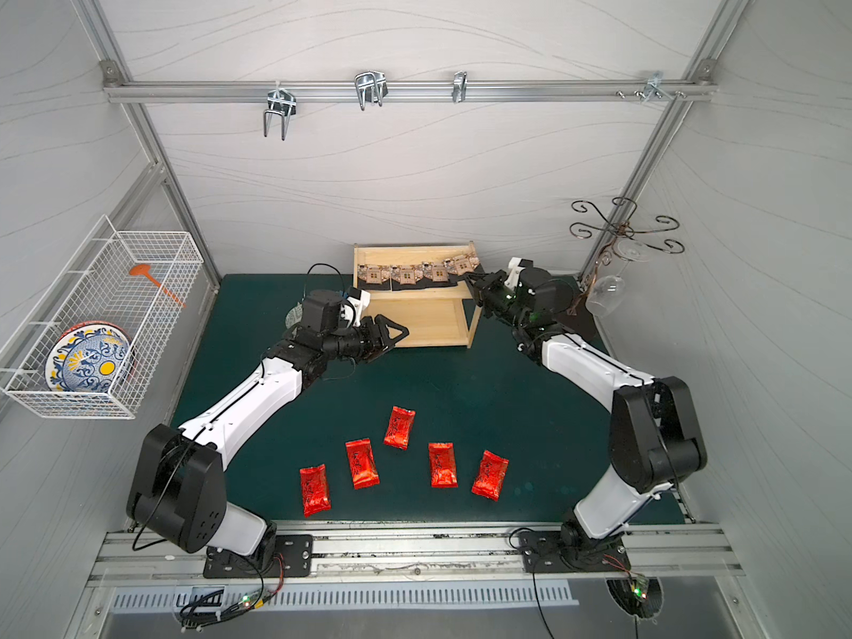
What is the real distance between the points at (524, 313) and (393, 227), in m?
0.55
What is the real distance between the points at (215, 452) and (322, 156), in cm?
75.3
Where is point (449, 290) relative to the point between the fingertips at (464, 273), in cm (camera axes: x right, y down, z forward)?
-3.1, 3.7, 2.5
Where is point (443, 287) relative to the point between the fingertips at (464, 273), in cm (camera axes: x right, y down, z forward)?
-4.4, 3.0, 2.6
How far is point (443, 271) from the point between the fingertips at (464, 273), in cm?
6.9
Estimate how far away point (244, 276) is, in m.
1.24
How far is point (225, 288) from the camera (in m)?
1.22
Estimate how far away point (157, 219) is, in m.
0.97
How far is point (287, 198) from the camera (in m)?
1.06
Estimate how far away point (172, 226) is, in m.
1.06
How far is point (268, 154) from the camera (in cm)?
95.1
